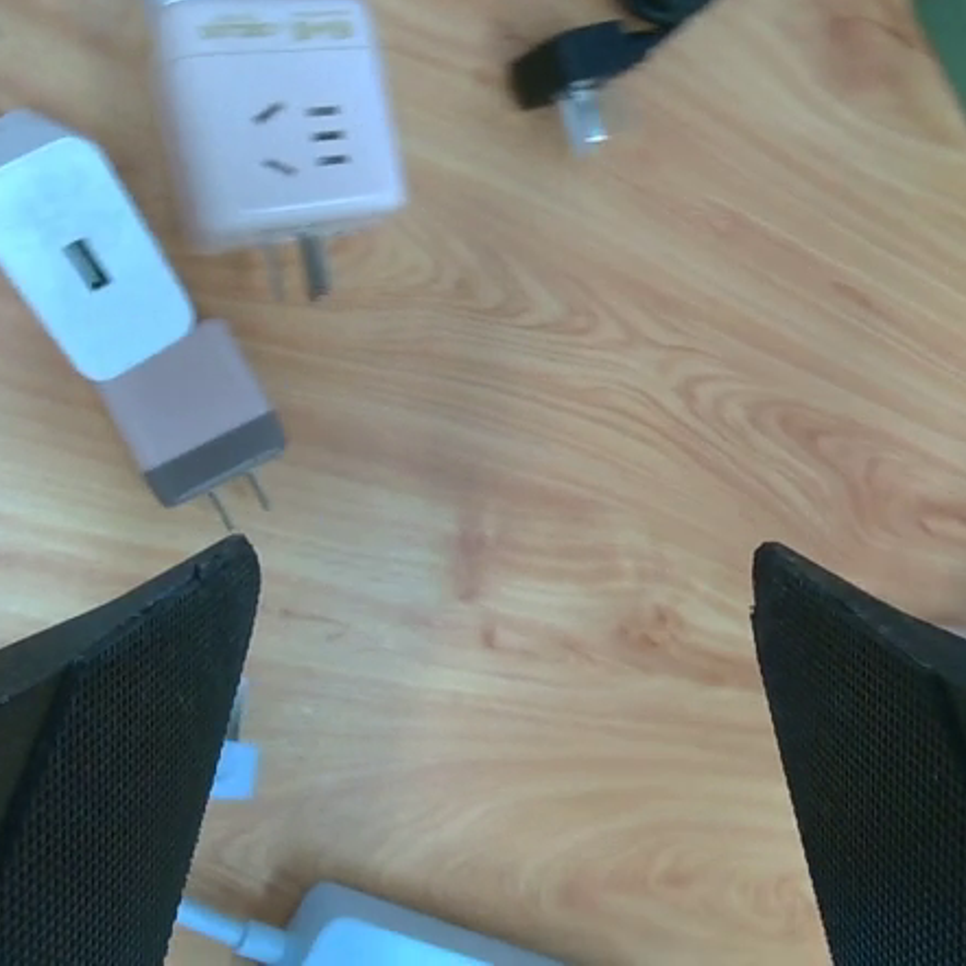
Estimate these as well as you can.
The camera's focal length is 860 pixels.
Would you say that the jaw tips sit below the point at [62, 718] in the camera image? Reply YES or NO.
NO
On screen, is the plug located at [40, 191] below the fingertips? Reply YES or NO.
NO
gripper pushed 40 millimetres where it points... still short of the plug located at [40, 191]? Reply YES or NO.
YES
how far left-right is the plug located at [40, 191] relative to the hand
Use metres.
left by 0.103 metres
